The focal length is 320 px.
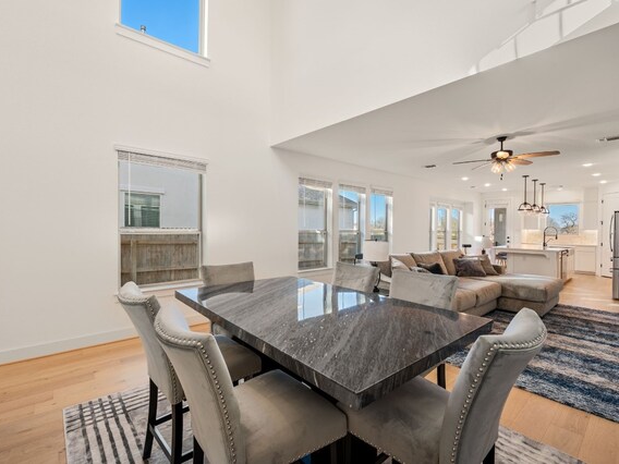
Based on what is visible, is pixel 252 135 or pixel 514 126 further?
pixel 252 135

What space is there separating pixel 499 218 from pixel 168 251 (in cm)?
1010

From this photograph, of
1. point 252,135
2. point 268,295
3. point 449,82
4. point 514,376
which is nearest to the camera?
point 514,376

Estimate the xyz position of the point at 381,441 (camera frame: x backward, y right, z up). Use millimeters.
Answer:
(-1168, 264, -764)

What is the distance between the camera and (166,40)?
3906mm

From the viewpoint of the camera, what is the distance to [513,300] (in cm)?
475

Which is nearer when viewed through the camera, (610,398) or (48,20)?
(610,398)

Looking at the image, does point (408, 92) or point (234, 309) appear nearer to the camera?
point (234, 309)

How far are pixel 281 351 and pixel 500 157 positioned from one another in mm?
4219

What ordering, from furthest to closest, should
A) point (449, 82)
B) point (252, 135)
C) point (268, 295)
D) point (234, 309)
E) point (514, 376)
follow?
point (252, 135), point (449, 82), point (268, 295), point (234, 309), point (514, 376)

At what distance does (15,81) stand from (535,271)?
888cm

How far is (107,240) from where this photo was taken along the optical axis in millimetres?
3485

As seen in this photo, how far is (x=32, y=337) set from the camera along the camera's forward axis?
309 centimetres

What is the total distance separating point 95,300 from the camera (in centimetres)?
343

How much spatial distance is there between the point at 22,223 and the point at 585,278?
1098 cm

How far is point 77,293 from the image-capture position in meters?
3.33

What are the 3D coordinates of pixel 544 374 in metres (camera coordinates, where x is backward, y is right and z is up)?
(-2.81, 2.04, -1.24)

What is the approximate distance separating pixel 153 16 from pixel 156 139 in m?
1.57

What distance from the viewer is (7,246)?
2.95 m

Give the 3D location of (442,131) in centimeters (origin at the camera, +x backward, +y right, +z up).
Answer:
(-412, 171, 129)

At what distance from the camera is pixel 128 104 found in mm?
3577

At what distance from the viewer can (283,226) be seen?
5059 mm

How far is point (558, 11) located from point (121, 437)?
398 cm
